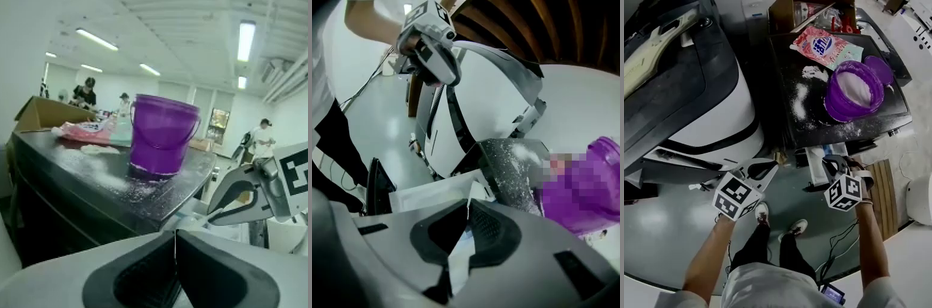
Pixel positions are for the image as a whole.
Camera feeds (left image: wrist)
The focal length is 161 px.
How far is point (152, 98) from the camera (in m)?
0.32
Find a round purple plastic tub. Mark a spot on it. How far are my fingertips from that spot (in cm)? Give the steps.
Where the fingertips would meet: pixel (179, 224), depth ≈ 11.0 cm
Round purple plastic tub: pixel (162, 135), depth ≈ 33.7 cm
Forward = object depth - fingertip depth = 33.7 - 11.0 = 22.7 cm
Right of the fingertips ≈ -2.1 cm
Down from the fingertips ≈ -8.5 cm
Total distance = √(forward² + right² + down²) = √(22.7² + (-2.1)² + (-8.5)²) = 24.3 cm
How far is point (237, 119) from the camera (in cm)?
441.0
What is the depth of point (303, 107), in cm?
247.4
